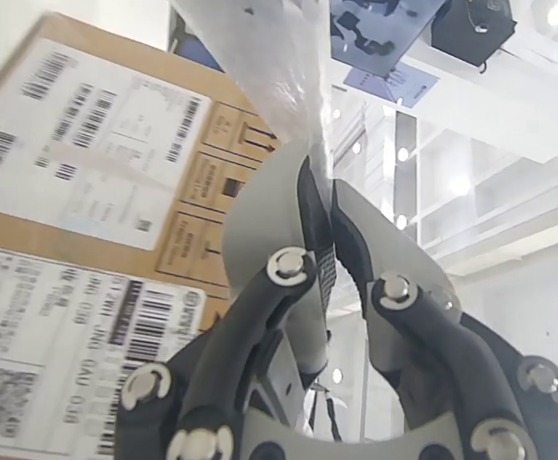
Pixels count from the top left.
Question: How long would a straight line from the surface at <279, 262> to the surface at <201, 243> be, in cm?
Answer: Estimated: 13 cm.

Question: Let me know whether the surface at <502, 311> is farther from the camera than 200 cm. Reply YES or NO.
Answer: YES.

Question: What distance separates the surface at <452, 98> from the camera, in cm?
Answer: Approximately 367 cm.

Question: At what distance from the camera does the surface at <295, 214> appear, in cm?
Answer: Roughly 11 cm.

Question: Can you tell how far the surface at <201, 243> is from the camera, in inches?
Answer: Depth: 9 in.

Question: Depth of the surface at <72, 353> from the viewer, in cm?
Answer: 19 cm or so.

